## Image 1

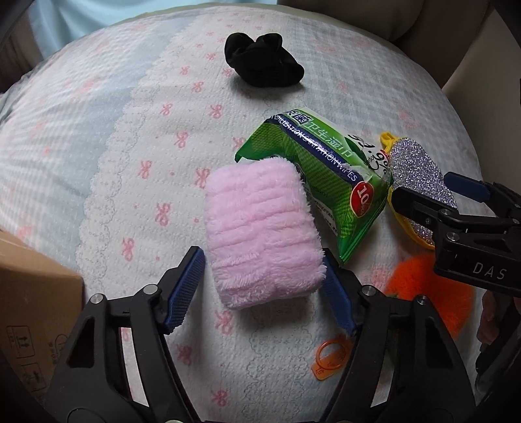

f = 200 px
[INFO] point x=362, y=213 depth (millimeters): 84
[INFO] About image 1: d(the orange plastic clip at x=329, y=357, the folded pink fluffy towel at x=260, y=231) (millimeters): 104
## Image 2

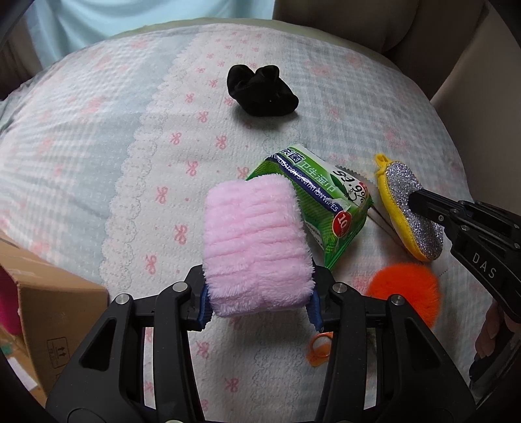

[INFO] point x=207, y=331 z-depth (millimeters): 124
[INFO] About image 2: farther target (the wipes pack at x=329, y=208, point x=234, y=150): point x=234, y=150
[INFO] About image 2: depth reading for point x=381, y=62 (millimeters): 343
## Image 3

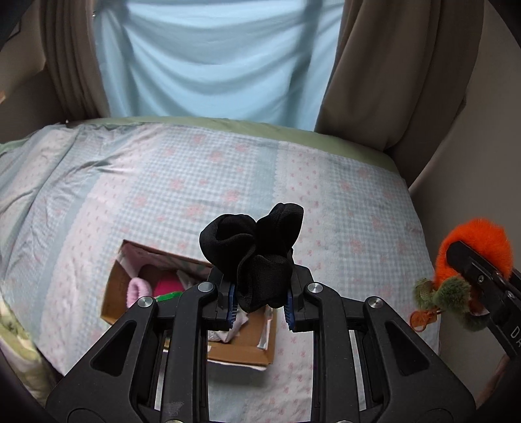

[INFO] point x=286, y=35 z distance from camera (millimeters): 633
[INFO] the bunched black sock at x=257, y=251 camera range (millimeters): 87
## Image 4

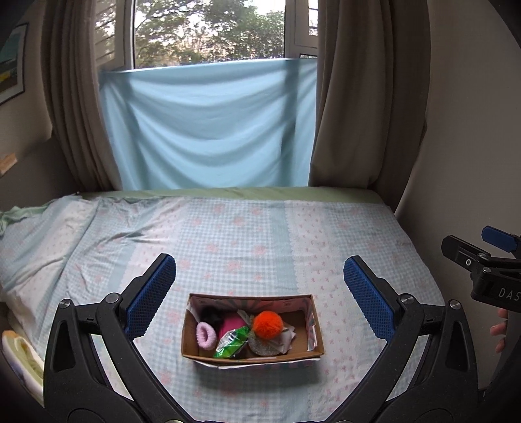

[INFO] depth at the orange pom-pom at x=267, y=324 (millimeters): 405
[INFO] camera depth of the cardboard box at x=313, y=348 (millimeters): 375
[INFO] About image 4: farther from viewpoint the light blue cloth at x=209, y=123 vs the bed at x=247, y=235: light blue cloth
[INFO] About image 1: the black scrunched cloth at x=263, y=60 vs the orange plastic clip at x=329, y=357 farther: black scrunched cloth
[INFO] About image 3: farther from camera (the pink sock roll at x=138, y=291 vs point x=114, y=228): point x=114, y=228
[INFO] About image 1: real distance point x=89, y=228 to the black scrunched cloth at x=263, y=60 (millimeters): 202
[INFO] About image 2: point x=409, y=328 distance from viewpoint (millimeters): 49
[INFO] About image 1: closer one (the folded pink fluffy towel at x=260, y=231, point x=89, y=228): folded pink fluffy towel at x=260, y=231
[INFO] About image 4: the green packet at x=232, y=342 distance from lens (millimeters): 370
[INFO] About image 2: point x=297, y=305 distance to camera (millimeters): 76
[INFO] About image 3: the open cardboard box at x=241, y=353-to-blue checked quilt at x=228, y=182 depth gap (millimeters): 302
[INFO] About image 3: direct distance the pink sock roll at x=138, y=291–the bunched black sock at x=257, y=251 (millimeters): 377
